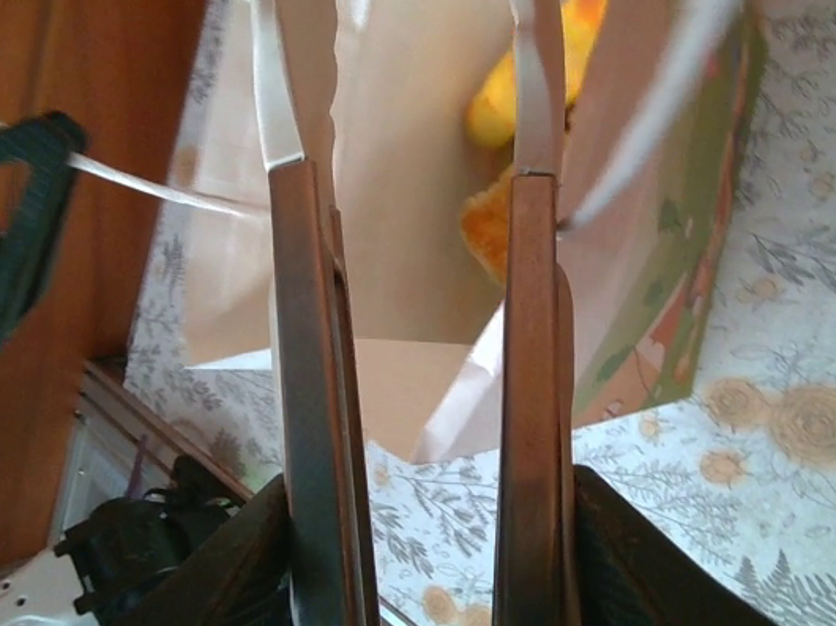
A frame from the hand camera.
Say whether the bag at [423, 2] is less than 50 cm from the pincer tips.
Yep
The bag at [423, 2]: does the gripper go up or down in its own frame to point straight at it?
Up
